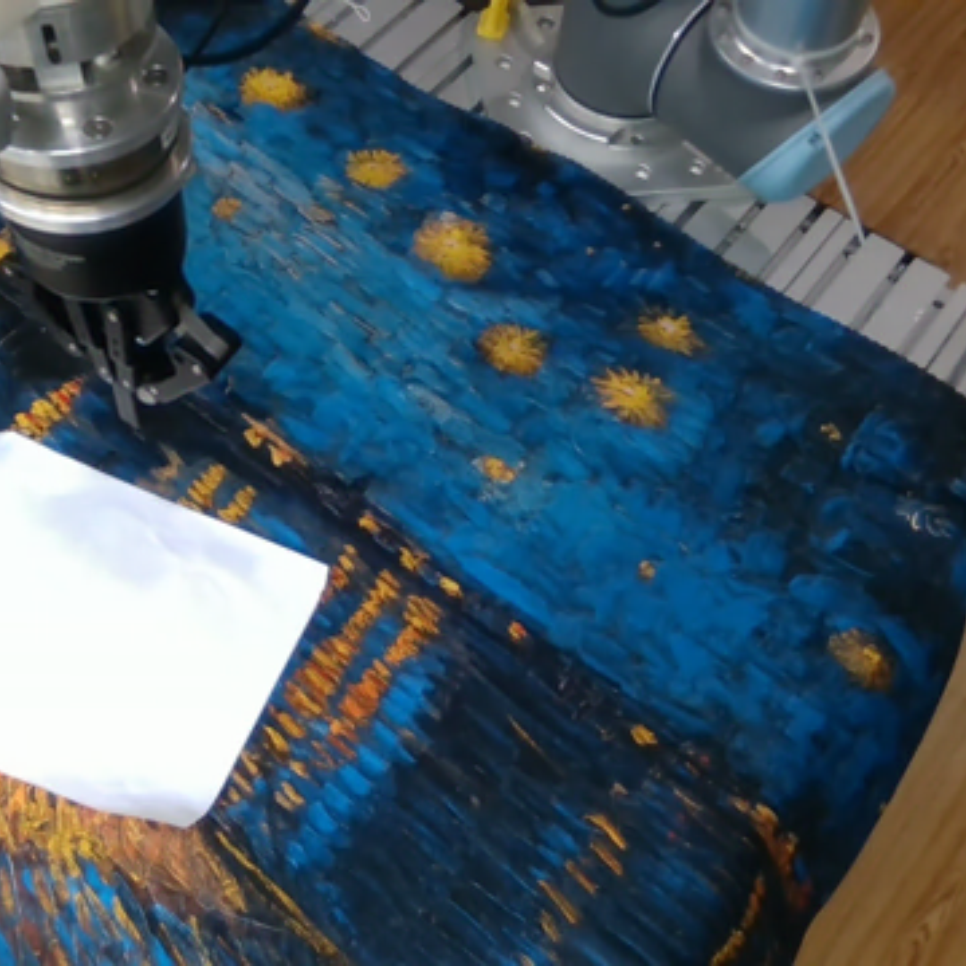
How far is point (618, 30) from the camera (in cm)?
92.2
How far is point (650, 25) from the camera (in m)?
0.91
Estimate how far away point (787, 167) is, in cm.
86.6
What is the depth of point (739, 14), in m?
0.82
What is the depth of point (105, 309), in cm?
55.1
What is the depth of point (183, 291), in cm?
55.1
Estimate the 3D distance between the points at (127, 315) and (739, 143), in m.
0.53
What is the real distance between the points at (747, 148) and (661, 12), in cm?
12.0
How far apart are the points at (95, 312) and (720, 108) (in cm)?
51.7
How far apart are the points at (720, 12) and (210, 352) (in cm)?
50.6
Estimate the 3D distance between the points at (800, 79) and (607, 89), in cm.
18.4
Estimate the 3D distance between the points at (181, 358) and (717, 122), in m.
0.51
